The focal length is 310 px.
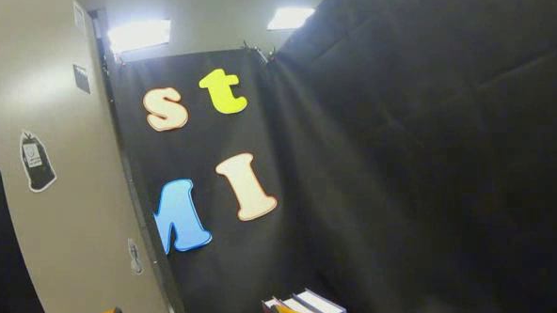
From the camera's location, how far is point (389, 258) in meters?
0.866

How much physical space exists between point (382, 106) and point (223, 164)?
608 mm

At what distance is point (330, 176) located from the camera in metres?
1.057

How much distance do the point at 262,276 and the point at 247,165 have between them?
459 mm

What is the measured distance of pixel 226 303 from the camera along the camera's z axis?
0.858 metres

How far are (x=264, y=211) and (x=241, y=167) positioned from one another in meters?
0.205

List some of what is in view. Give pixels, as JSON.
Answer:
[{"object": "small dark sticker", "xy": [38, 162]}, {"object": "cabinet door", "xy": [3, 142]}]

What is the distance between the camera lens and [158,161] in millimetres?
1011

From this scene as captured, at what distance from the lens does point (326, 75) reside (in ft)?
3.671

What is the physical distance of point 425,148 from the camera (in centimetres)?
79.4

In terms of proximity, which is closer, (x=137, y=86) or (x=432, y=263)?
(x=432, y=263)

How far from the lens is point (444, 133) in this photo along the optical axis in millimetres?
741

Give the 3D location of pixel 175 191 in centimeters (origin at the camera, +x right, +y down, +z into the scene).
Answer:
(-35.1, 13.6, 97.8)

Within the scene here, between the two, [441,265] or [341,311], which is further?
[441,265]

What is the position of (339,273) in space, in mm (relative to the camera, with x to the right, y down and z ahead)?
(229, 436, 945)

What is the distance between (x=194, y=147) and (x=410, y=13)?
0.946 metres

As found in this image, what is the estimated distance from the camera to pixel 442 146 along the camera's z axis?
74.9 cm

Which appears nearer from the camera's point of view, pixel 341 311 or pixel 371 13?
pixel 341 311
